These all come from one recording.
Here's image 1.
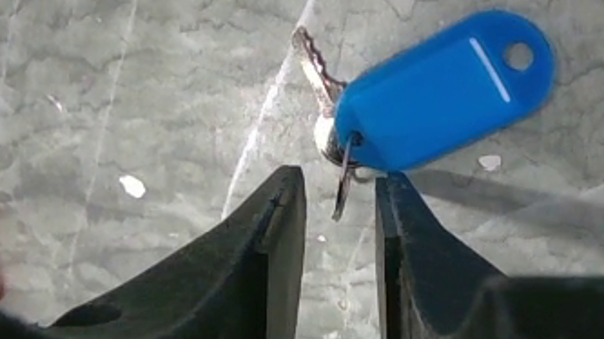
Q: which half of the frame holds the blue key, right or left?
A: right
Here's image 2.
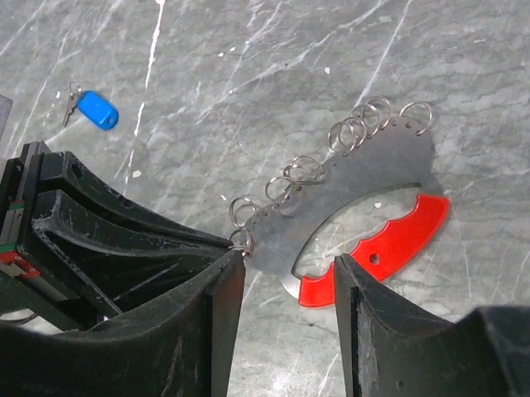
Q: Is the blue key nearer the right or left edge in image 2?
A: left
